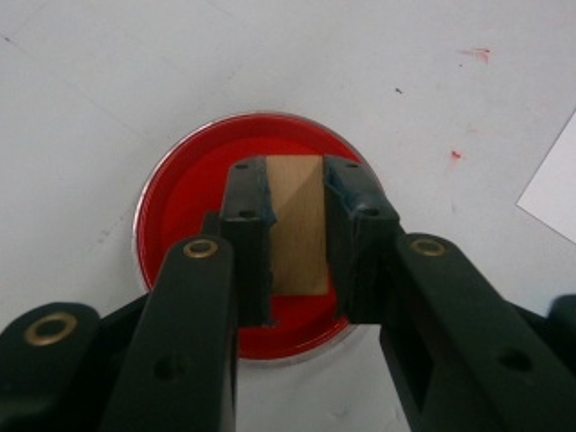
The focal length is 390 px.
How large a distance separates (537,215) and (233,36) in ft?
0.420

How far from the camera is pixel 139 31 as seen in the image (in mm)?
149

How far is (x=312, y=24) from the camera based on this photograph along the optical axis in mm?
152

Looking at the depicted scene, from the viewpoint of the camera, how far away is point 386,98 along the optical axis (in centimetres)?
14.6

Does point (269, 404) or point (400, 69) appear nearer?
point (269, 404)

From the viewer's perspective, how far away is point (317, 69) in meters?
0.148

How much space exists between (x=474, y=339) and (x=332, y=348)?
0.246 ft

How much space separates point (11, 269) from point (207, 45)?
106 mm

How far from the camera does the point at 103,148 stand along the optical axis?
13.8cm

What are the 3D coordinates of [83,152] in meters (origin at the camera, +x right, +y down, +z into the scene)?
(-0.074, -0.023, 0.137)

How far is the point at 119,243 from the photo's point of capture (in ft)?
0.428

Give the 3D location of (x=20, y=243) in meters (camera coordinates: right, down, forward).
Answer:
(-0.091, 0.010, 0.129)

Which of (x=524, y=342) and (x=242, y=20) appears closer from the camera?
(x=524, y=342)

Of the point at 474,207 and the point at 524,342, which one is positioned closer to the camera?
the point at 524,342

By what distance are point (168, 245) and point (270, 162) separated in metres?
0.042

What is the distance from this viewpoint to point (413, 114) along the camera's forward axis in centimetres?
14.5

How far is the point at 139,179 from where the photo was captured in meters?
0.136
